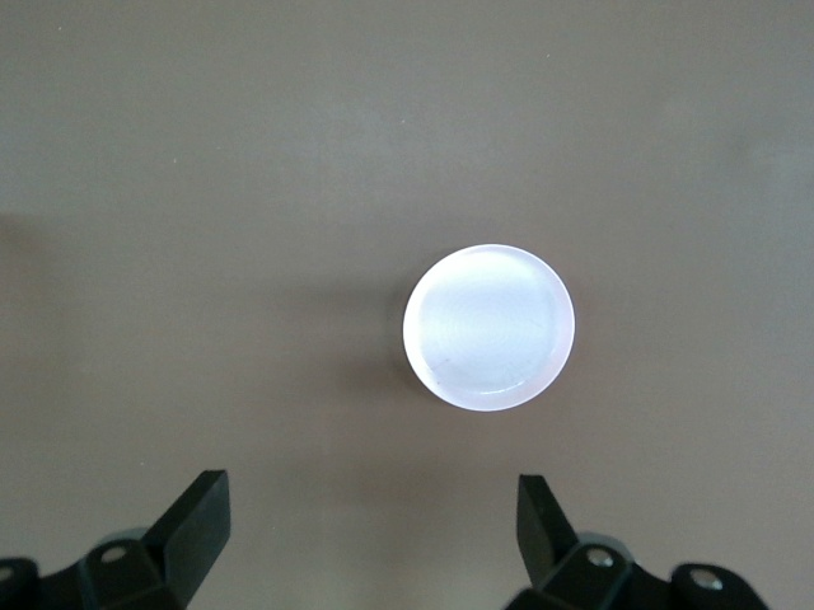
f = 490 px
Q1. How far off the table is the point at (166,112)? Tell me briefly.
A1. Measured up from the table, the point at (166,112) is at 0 cm.

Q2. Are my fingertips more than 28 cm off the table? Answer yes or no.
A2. Yes.

